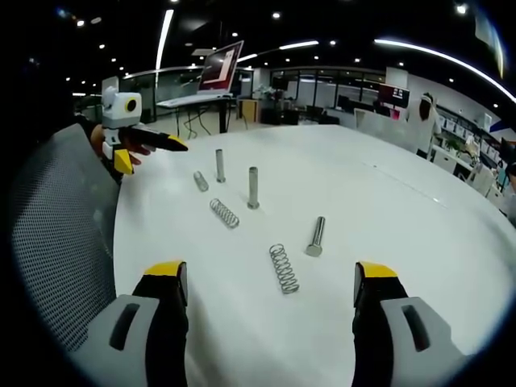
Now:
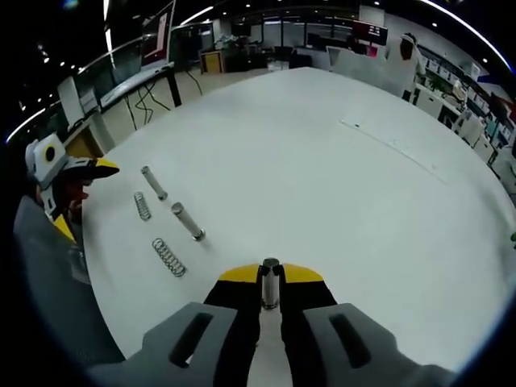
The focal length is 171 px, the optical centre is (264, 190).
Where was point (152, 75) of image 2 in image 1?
[214, 98]
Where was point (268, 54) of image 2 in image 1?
[300, 112]
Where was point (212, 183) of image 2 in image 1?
[265, 179]
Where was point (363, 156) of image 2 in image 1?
[378, 184]
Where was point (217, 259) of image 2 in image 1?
[268, 220]
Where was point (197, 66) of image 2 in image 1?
[234, 111]
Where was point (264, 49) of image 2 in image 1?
[296, 106]
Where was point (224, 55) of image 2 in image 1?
[260, 105]
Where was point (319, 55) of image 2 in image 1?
[347, 117]
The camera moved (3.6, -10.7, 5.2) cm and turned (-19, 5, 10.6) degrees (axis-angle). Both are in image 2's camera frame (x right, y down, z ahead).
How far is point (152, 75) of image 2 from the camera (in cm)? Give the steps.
Same point in image 1: (214, 98)
Lens distortion: too large to triangulate
Depth ≈ 35.1 cm
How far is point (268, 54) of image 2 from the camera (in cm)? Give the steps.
Same point in image 1: (300, 112)
Lens distortion: too large to triangulate
Depth ≈ 377.2 cm
